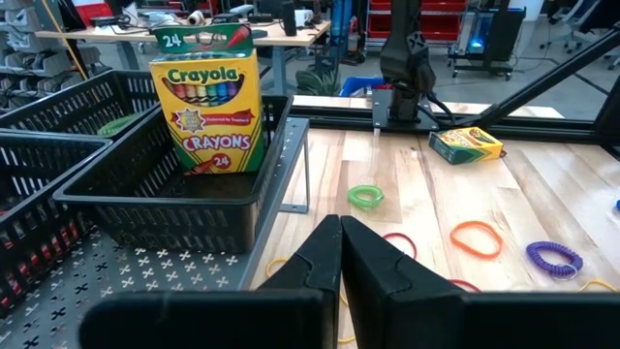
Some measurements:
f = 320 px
The purple coil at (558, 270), the yellow Crayola box at (463, 144): which is bigger in real life? the yellow Crayola box
Going by the photo, to move the Crayola crayon box at (205, 69) to where the yellow Crayola box at (463, 144) is, would you go right or left? right
With respect to the yellow Crayola box at (463, 144), where is the purple coil in depth from the camera: farther or closer? closer
Which horizontal direction in the frame leads the yellow Crayola box at (463, 144) to the purple coil? right
